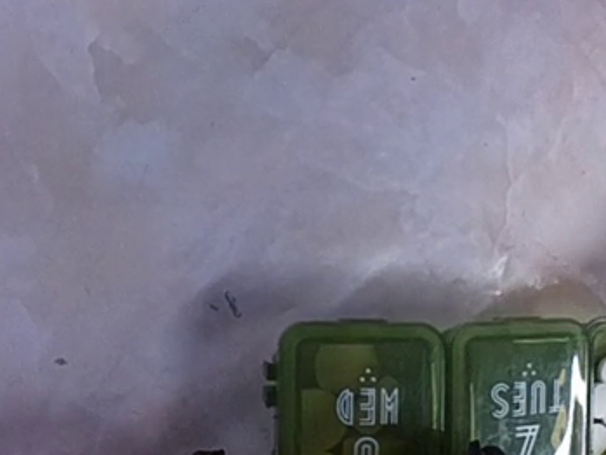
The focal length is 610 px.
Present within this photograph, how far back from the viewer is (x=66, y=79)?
0.12 m

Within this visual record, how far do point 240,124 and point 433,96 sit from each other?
0.04 meters

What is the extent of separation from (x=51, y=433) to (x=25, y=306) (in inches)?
1.03

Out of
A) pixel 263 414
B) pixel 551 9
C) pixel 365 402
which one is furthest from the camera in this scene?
pixel 551 9

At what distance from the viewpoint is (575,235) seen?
0.14 metres

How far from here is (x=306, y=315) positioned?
12.4 centimetres

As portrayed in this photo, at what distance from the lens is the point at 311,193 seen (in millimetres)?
128

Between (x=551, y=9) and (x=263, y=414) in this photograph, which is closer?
(x=263, y=414)

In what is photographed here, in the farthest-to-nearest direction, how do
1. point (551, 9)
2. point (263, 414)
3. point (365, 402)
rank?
point (551, 9)
point (263, 414)
point (365, 402)

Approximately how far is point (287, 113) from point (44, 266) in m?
0.06

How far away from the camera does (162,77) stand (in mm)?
127

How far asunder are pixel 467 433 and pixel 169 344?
5.9cm

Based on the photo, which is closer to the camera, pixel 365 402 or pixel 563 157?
pixel 365 402

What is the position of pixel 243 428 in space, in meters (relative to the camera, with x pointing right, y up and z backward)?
(-0.012, -0.040, -0.118)

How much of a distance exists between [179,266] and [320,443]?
46 mm

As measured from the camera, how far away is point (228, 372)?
0.393 ft

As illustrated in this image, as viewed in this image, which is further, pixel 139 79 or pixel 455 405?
pixel 139 79

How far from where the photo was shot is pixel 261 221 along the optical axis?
0.12 meters

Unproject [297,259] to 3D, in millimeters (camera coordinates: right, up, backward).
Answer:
(-1, -7, -125)

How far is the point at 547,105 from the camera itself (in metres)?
0.14

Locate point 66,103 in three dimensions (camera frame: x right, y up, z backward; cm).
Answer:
(-5.1, 2.6, -12.3)

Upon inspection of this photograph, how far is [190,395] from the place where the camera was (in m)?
0.12
